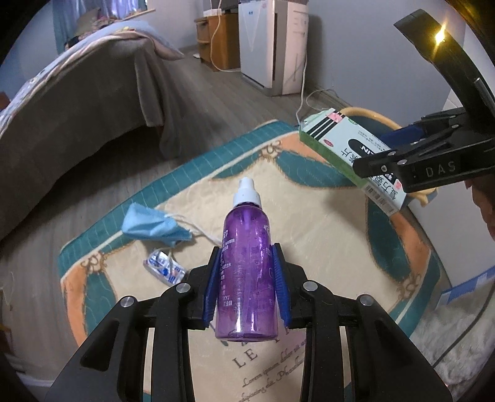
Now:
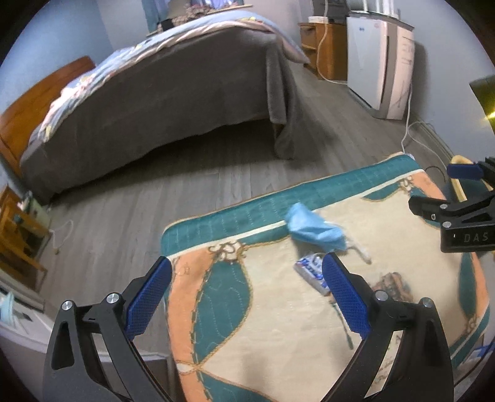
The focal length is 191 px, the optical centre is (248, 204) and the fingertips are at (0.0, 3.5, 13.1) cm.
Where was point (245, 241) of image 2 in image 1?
[103, 251]
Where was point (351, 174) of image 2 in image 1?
[200, 158]
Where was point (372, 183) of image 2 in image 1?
[223, 160]
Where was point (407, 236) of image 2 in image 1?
[277, 206]
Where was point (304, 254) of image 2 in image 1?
[150, 252]
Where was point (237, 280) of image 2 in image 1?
[105, 288]
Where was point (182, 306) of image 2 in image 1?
[76, 320]
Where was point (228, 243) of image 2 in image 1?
[93, 256]
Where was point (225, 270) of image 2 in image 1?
[96, 281]
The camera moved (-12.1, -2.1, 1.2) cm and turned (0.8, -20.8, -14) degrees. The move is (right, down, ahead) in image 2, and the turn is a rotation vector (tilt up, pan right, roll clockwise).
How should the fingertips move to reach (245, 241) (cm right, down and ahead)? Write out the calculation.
In image 1: (103, 251)
Lens distortion: too large to triangulate
Depth ≈ 24.9 cm
Right of the camera = (x − centre x) × depth ÷ focal length = (245 − 248) × 24.9 ÷ 191 = -0.4 cm
Down from the camera = (y − centre y) × depth ÷ focal length = (241 − 204) × 24.9 ÷ 191 = 4.8 cm
From the fingertips = (right, down, depth) − fingertips = (-0.4, 4.8, 24.9) − (0.0, 3.5, 13.1) = (-0.4, 1.3, 11.8) cm
Between the fingers? no
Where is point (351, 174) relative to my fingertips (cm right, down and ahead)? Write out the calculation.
In image 1: (200, 158)
Lens distortion: too large to triangulate
Depth ≈ 27.8 cm
Right of the camera ≈ 17.0 cm
Down from the camera ≈ -4.8 cm
From the fingertips = (right, down, depth) − fingertips = (17.0, -4.8, 27.8) − (0.0, 3.5, 13.1) = (17.0, -8.3, 14.7) cm
Between the fingers? no
